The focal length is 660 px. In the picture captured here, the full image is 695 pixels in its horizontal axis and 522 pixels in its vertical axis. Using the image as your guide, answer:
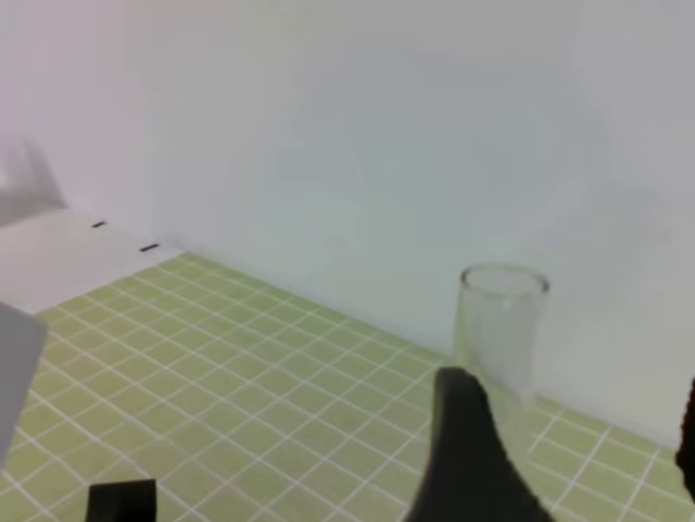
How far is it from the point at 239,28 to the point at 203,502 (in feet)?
1.80

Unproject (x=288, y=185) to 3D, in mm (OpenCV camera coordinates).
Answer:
(-61, -121, 846)

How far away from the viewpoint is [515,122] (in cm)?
62.3

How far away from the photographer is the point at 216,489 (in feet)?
1.90

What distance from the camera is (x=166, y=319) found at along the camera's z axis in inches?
33.34

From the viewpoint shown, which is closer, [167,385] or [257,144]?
[167,385]

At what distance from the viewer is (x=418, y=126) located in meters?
0.69

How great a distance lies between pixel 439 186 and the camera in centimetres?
70.2

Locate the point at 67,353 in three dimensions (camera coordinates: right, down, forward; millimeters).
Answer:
(-311, 86, 773)

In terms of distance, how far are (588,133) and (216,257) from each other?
585 mm

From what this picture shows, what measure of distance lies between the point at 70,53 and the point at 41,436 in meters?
0.67

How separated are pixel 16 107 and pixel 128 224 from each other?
33.5 centimetres

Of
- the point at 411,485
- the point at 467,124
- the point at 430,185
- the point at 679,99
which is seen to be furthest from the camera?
the point at 430,185

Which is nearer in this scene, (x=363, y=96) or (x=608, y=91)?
(x=608, y=91)

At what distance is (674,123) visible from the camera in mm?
538

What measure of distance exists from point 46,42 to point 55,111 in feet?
0.37

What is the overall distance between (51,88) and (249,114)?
0.47m

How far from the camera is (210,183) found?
945mm

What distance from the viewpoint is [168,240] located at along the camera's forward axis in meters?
1.07

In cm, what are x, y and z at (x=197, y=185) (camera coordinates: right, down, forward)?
(-20.2, -13.8, 96.5)

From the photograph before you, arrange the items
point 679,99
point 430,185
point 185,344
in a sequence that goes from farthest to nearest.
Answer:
point 185,344 → point 430,185 → point 679,99

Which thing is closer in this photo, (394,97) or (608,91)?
(608,91)

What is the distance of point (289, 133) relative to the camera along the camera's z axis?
812 mm
